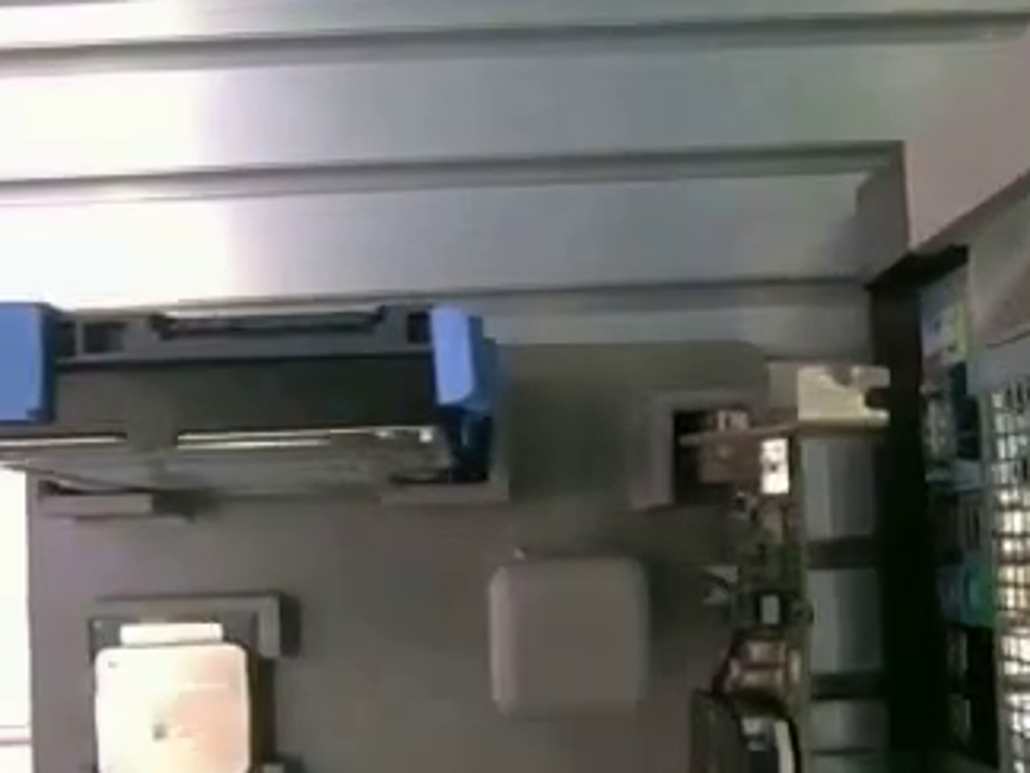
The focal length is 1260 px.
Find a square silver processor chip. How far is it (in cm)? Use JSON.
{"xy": [176, 695], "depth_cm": 35.0}
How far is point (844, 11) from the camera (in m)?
0.381
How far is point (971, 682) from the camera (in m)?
0.339
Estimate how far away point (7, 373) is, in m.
0.213
